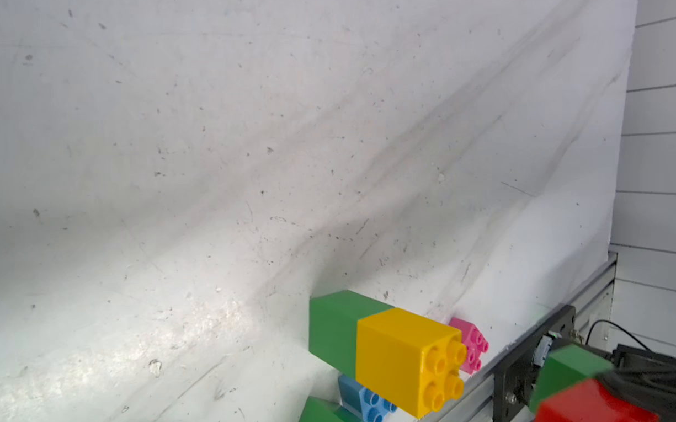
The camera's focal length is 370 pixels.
farther from lens, point 402,36 or the green base cube at 331,328 - point 402,36
point 322,131/point 204,70 farther from lens - point 322,131
depth at point 254,237 - 19 cm
line length the green base cube at 331,328 to point 402,36 - 18 cm
point 332,107 depth from viewpoint - 22 cm
